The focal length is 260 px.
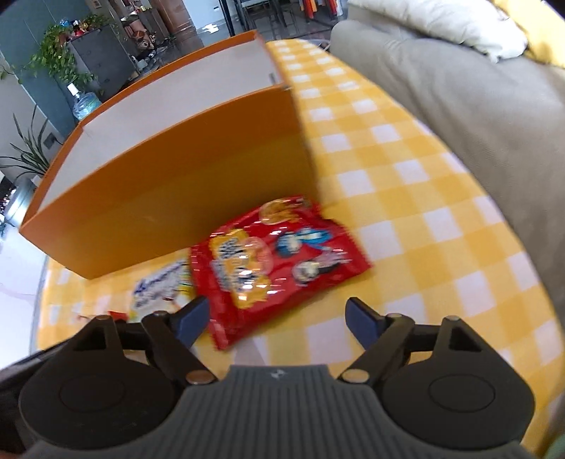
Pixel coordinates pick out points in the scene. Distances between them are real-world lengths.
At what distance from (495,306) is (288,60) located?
0.49m

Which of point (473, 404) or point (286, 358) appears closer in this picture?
point (473, 404)

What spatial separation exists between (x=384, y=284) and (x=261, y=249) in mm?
87

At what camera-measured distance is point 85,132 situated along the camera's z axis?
299 millimetres

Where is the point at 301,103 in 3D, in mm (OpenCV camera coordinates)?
(29, -177, 315)

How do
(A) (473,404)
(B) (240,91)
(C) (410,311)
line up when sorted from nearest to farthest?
(A) (473,404) < (C) (410,311) < (B) (240,91)

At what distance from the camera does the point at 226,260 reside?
0.18m

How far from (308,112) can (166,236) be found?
0.722ft

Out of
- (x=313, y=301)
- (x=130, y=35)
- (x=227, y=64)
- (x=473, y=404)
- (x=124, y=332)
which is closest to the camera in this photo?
(x=473, y=404)

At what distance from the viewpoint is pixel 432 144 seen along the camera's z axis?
8.87 inches

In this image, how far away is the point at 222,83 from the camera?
0.30 meters

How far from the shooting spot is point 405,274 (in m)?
0.17

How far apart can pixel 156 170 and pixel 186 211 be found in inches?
1.78

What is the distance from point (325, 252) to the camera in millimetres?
171

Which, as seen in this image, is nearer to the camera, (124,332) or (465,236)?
(124,332)

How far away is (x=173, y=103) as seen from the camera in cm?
30.9

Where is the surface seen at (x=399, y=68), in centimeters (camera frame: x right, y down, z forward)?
(24.6, -34.8, 42.1)

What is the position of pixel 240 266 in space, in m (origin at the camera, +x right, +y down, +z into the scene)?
(-0.027, 0.019, 0.179)

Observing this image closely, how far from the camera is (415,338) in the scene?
0.08 meters

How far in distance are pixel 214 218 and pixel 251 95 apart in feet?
0.35

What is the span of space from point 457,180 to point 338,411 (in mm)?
229

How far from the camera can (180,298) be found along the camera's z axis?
17.2cm

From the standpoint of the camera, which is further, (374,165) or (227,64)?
(227,64)
